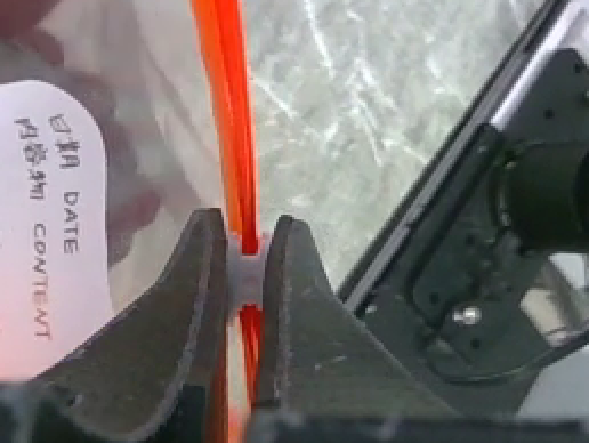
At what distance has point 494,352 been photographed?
0.51m

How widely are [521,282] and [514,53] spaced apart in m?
0.14

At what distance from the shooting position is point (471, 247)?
0.50 metres

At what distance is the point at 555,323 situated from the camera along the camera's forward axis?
539mm

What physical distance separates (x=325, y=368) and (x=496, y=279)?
1.443 ft

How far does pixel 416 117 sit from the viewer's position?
49.5 centimetres

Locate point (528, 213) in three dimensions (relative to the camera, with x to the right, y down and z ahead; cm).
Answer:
(12.9, -0.5, 49.4)

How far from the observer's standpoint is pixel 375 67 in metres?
0.48

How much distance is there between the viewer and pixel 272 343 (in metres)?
0.09

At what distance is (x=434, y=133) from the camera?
1.648 ft

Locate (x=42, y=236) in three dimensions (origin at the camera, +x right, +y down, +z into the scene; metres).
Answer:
(-0.056, 0.003, 0.199)

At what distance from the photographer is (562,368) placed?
1.825 feet

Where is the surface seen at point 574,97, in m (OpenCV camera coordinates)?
(0.174, -0.078, 0.550)

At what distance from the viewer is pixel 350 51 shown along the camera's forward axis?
470 mm

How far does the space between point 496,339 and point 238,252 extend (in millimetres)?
408

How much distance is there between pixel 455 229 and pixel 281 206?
10.8 cm
